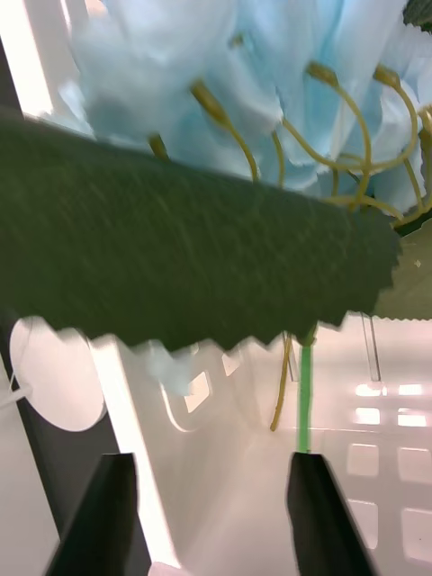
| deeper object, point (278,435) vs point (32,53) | point (278,435) |
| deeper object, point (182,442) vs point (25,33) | point (182,442) |
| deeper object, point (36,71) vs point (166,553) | point (166,553) |
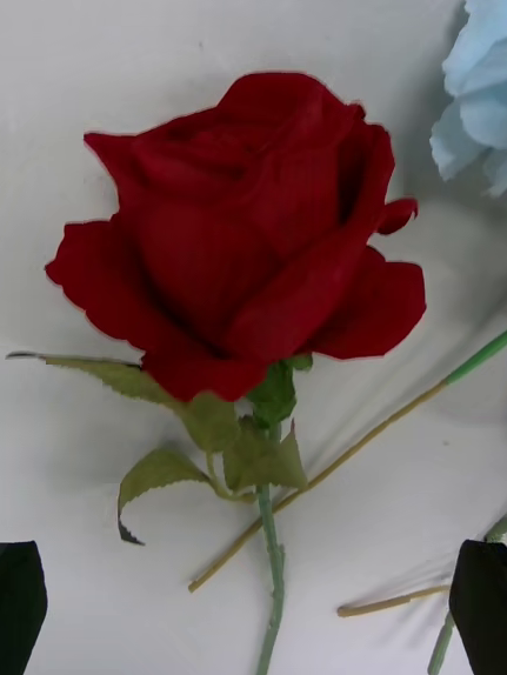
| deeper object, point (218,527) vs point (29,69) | point (218,527) |
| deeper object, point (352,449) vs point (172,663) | point (172,663) |
